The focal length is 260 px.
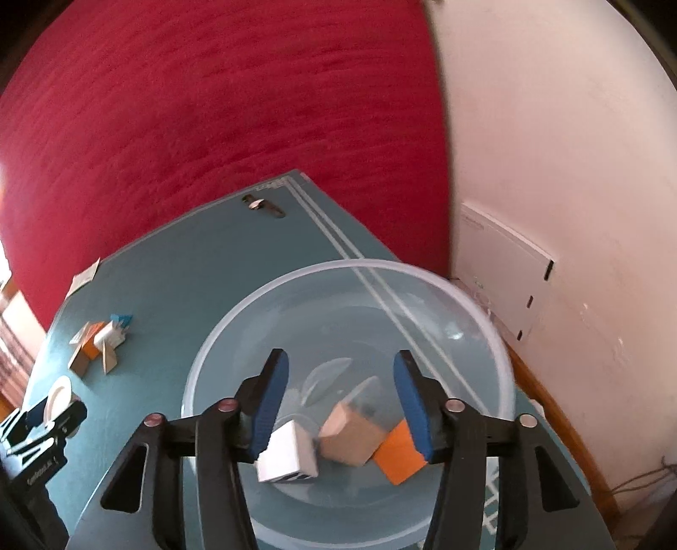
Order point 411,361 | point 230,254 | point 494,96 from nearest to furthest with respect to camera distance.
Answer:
1. point 411,361
2. point 230,254
3. point 494,96

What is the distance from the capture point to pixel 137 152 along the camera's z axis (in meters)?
0.46

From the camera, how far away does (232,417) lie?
68mm

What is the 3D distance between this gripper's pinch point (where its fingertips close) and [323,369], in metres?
0.08

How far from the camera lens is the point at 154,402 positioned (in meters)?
0.19

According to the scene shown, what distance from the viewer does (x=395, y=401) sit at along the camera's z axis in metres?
0.17

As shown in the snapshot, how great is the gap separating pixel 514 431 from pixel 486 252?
0.86 metres

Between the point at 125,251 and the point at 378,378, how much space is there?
701 mm

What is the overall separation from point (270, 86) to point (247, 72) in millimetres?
74

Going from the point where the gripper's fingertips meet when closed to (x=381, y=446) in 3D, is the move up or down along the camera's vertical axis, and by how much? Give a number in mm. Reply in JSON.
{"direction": "down", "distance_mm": 61}

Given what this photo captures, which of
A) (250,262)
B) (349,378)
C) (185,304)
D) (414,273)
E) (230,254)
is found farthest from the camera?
(230,254)

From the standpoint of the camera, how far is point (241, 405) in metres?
0.08

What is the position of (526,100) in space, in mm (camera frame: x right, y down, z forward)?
(445, -447, 379)

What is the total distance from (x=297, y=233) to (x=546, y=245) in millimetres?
629

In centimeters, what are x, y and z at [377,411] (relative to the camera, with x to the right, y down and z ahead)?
(2.7, 8.6, 16.7)

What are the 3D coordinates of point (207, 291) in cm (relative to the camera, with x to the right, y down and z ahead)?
(-17.1, 0.4, 30.9)

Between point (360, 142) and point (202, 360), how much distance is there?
671mm

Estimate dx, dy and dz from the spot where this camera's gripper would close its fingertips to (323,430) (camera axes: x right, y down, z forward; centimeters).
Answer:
(-1.2, 5.8, 2.5)

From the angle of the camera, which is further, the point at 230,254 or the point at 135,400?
the point at 230,254

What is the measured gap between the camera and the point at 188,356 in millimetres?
231

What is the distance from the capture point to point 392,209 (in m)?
0.80

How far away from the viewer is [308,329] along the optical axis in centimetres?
23.1

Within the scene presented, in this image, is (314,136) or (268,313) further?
(314,136)

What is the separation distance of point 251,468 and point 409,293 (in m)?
0.19

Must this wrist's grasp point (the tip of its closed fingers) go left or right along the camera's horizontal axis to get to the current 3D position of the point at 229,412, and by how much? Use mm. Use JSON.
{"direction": "left", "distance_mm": 35}

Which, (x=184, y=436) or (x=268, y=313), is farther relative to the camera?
(x=268, y=313)

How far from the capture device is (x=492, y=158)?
59.4 cm
